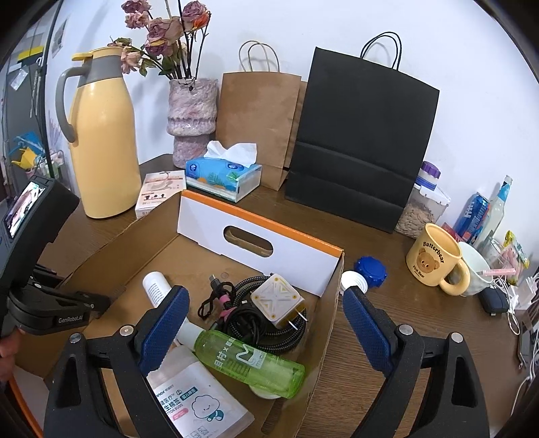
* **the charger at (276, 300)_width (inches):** 2
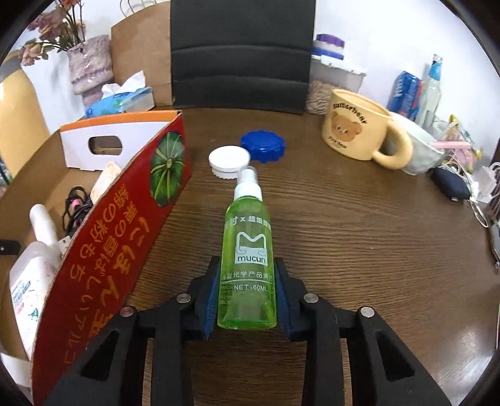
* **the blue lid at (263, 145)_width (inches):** 2
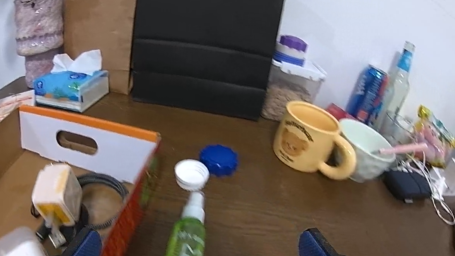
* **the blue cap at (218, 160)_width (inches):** 2
